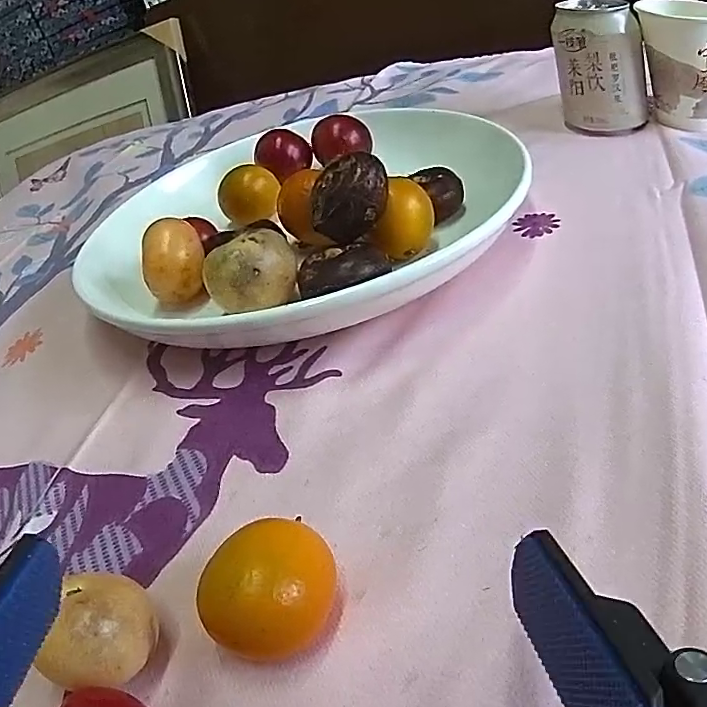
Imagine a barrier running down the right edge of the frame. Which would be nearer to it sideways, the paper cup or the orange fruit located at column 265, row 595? the paper cup
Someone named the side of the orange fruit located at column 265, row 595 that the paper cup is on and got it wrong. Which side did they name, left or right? left
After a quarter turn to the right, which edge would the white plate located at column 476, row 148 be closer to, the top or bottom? bottom
